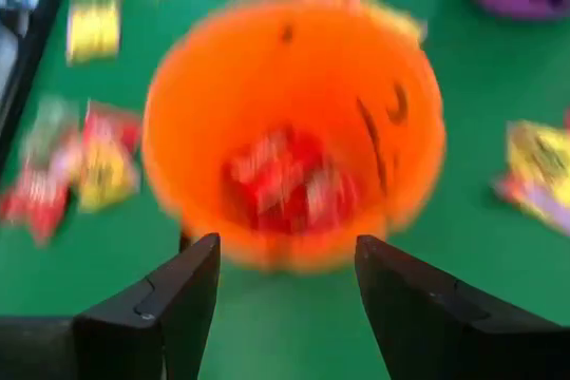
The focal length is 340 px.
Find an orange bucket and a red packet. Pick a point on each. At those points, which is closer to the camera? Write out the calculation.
Orange bucket: pixel (306, 64), depth ≈ 26.9 cm
Red packet: pixel (111, 122), depth ≈ 38.1 cm
Comparison: 26.9 < 38.1
Closer to the camera: orange bucket
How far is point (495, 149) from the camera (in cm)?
30.4
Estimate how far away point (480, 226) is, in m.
0.28
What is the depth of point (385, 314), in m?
0.08
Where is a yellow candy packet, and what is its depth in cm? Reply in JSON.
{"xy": [92, 42], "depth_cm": 43.1}
